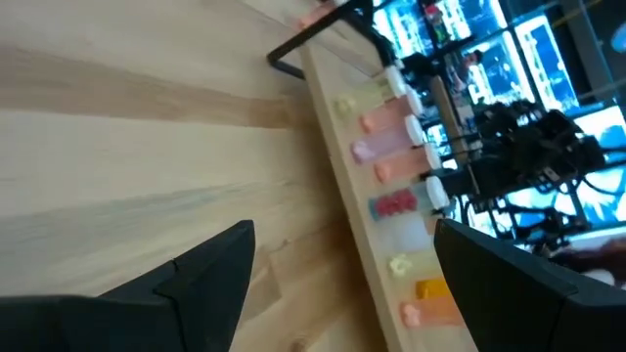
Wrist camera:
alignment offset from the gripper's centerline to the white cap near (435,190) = Right: 9 centimetres; down: 4 centimetres.
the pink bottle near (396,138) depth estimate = 28 centimetres.
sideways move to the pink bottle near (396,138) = Right: 6 centimetres.
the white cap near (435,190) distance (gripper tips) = 17 centimetres.
